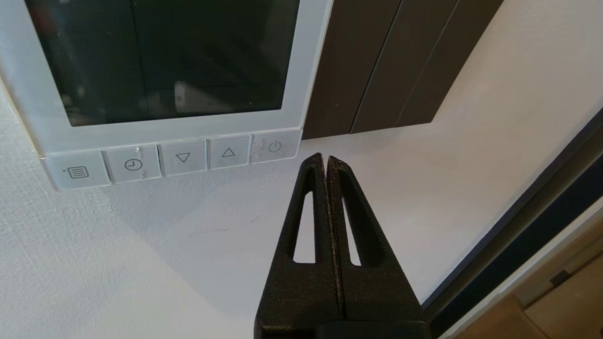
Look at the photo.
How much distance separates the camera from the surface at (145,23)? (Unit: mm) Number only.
83
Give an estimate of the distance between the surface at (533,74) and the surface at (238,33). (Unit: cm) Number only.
20.0
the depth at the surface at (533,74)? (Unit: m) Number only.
0.205
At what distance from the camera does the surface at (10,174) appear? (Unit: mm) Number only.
110
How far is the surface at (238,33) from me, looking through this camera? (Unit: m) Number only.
0.094
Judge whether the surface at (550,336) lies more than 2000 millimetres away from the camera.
no
